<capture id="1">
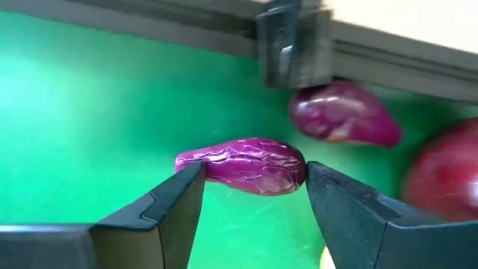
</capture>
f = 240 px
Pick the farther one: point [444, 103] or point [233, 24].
I think point [444, 103].

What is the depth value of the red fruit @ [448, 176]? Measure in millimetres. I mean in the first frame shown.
Estimated at 102mm.

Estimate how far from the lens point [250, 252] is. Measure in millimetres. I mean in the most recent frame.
It's roughly 147mm from the lens.

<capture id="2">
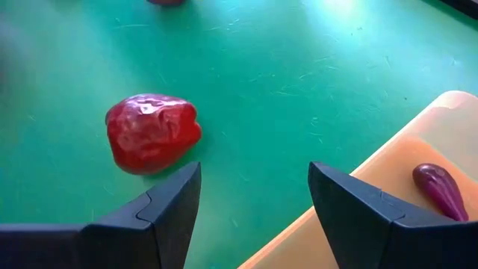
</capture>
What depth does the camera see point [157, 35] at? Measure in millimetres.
Close to 348mm.

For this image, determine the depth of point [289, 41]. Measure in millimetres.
About 326mm.

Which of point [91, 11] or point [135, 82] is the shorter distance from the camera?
Point [135, 82] is nearer the lens.

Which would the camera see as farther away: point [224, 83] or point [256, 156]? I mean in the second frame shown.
The more distant is point [224, 83].

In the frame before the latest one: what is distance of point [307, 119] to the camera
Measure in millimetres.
About 104mm from the camera.

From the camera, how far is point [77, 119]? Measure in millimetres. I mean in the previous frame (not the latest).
Point [77, 119] sits about 114mm away.

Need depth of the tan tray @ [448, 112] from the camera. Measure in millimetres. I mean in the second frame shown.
The camera is 267mm from the tan tray @ [448, 112].

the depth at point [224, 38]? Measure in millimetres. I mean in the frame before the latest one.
Looks like 96mm.

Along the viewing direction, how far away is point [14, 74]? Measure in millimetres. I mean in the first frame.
That's 106mm.

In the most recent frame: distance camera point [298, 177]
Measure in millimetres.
About 248mm from the camera.

